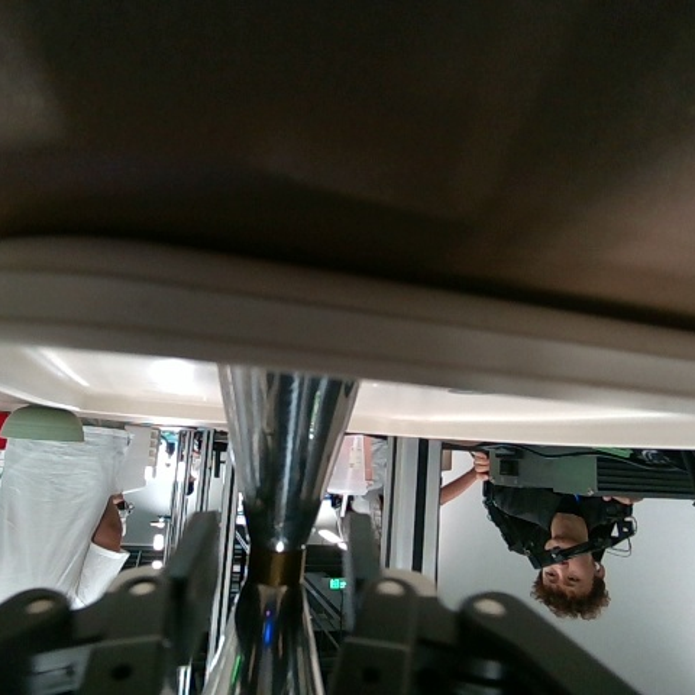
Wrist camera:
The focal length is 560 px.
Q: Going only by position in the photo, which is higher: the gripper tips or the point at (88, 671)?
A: the gripper tips
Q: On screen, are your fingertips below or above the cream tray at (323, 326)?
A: below
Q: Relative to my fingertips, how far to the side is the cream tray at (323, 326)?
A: right: 1.1 cm
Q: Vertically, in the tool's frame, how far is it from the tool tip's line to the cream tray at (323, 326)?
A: up: 7.4 cm
